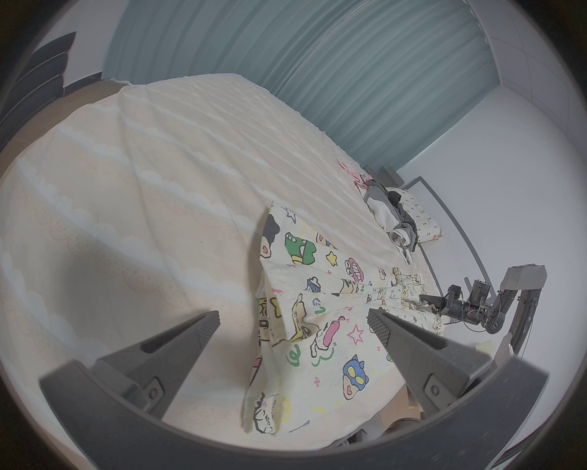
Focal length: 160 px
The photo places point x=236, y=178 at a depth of 0.204 m.
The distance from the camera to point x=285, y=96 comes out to 1.059 m.
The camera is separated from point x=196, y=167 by 0.168 m.
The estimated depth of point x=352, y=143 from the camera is 1.473 m.
